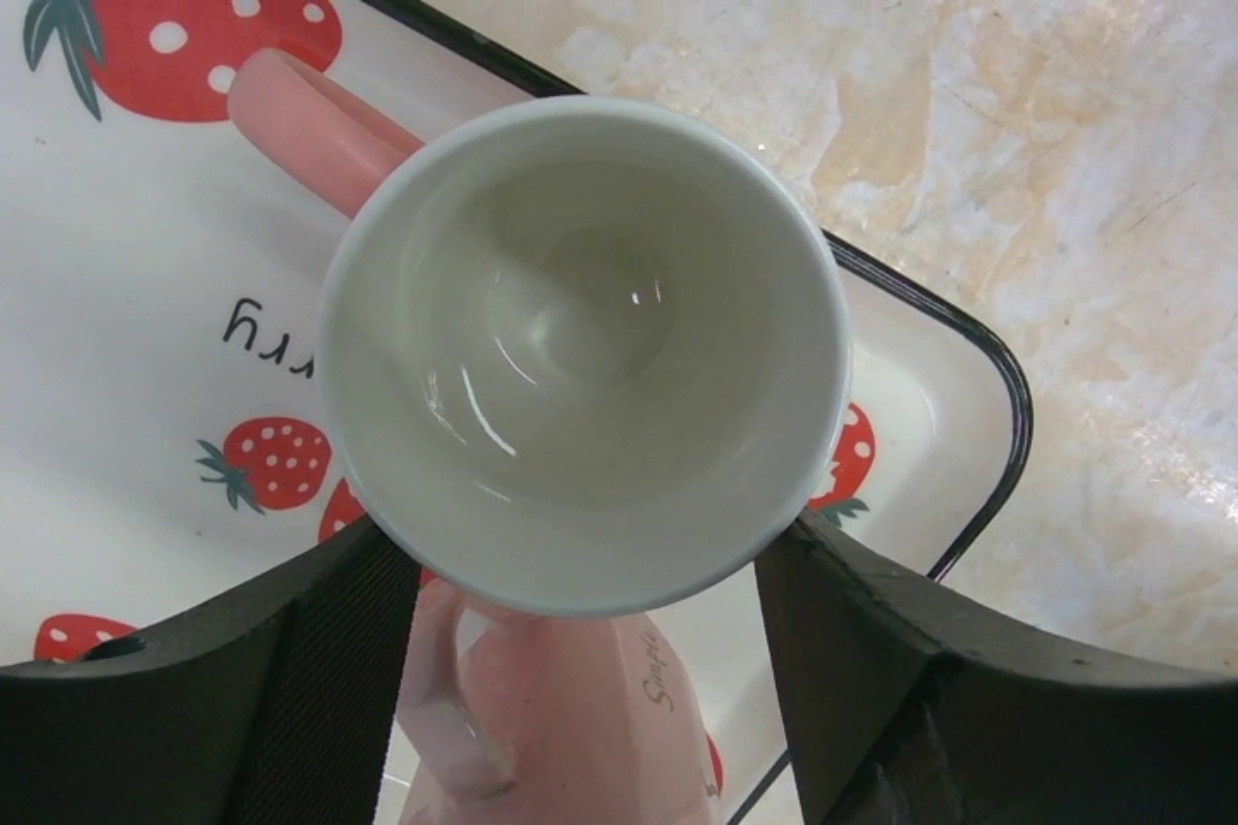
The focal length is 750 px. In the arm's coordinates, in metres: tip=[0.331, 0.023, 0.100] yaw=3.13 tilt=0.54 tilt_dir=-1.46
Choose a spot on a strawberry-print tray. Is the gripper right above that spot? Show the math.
Strawberry-print tray: pixel (91, 456)
Going straight down, the gripper lands at: (588, 508)
Offset right in the image ≈ -0.166 m
Offset up in the image ≈ -0.024 m (measured parallel to the ground, though from here the point appears above the landing spot)
Image right, in the arm's axes = (cos(yaw), sin(yaw)) = (cos(3.13), sin(3.13)) = (-1.000, 0.012)
Image up, in the arm's axes = (-sin(yaw), cos(yaw)) = (-0.012, -1.000)
Move = offset right * image right + offset up * image up = -0.166 * (-1.000, 0.012) + (-0.024) * (-0.012, -1.000) = (0.166, 0.022) m
New position = tip + move = (0.331, 0.023) + (0.166, 0.022) = (0.497, 0.045) m
Distance to move = sqrt(0.166^2 + 0.022^2) = 0.167 m
Lined up (within 0.02 m)? 0.167 >= 0.02, so no
